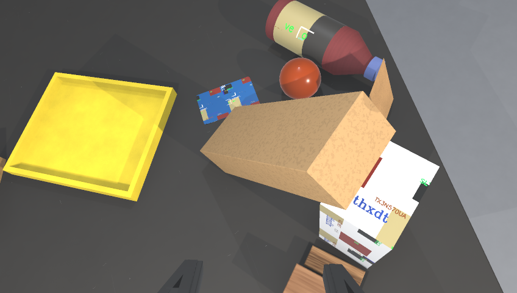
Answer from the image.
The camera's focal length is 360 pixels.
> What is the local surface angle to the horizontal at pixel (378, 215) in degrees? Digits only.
0
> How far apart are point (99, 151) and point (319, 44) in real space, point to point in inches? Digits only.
13.6
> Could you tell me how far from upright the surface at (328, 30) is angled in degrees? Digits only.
84
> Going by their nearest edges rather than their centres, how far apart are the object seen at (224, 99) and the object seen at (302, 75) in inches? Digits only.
1.6
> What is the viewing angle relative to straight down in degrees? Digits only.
26
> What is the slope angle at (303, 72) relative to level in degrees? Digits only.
23
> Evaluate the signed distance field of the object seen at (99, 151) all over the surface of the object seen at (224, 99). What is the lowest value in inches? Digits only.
1.3
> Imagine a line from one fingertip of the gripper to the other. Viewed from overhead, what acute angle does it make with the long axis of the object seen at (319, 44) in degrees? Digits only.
39
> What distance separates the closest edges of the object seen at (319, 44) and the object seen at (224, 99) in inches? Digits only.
2.6
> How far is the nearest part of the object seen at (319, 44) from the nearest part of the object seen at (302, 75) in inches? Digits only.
0.2
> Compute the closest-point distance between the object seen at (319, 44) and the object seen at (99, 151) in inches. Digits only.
6.3
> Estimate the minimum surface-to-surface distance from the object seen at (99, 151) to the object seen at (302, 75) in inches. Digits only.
6.3
